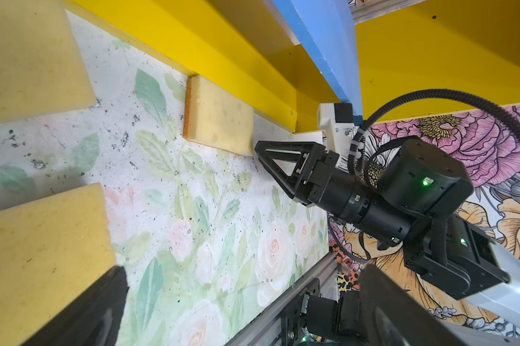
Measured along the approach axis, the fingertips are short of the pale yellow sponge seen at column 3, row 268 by 1 inch.
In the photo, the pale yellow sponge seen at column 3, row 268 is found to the left of the gripper.
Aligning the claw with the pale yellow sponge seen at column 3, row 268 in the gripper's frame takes 12.6 cm to the left and 2.4 cm down.
